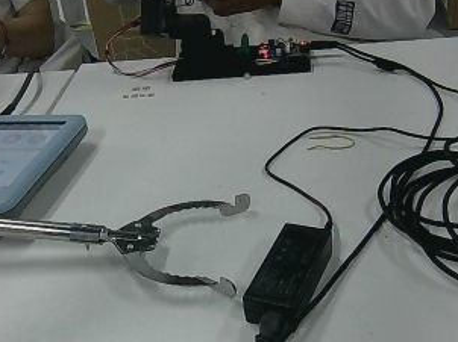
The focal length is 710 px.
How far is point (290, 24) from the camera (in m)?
1.198
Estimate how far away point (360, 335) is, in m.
0.565
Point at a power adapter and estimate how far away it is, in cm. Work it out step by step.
Position in the image: (282, 286)
Edges: (255, 276), (307, 302)
Span in the image = sqrt((307 - 255)^2 + (302 - 276)^2) = 58 px
Physical span: about 4.8 cm
Depth = focal length * physical span / span in the image = 710 * 4.8 / 58 = 58.8 cm
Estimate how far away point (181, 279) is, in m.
0.624
